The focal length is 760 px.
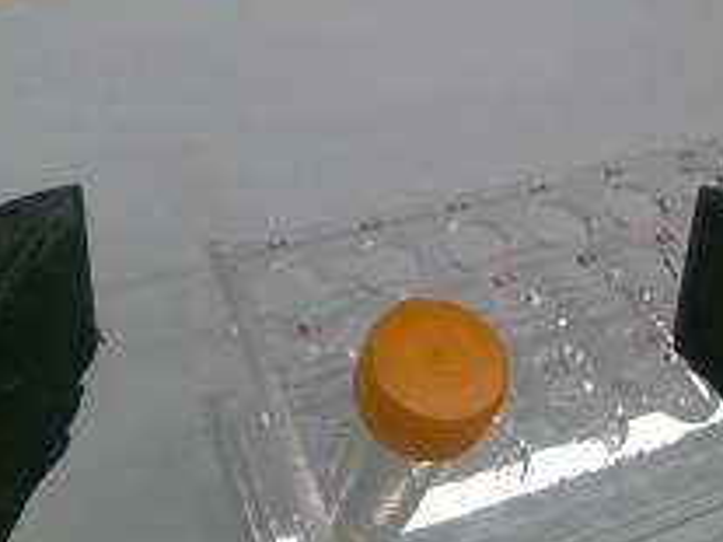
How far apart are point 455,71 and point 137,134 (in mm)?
144

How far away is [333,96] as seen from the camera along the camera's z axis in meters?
0.319

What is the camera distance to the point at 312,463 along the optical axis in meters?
0.150

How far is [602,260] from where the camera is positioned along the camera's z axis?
0.192 m

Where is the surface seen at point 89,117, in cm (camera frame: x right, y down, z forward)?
(-10.9, -6.1, 29.2)

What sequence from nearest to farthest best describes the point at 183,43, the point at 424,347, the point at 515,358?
the point at 424,347 → the point at 515,358 → the point at 183,43

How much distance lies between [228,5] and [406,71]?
0.091 meters

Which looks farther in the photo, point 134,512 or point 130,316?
point 130,316

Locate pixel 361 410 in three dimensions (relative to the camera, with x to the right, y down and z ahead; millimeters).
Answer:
(0, 20, 111)

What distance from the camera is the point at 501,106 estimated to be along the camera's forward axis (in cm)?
32.9

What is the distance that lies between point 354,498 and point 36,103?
0.225 metres

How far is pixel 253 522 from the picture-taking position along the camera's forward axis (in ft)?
0.689

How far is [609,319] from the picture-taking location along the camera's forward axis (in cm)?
18.3

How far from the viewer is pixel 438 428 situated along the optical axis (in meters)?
0.104

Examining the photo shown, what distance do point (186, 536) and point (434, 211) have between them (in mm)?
109

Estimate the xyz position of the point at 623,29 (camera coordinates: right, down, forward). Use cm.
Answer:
(12.9, -11.9, 37.6)

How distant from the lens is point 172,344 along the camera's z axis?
0.239 m

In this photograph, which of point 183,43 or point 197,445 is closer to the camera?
point 197,445

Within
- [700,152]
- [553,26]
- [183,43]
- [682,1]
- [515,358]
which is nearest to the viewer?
[515,358]

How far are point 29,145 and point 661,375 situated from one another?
23.1cm

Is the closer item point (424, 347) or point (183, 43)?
point (424, 347)

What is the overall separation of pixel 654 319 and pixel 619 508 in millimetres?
72

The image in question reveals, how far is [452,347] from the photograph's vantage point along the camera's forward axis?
0.109 metres
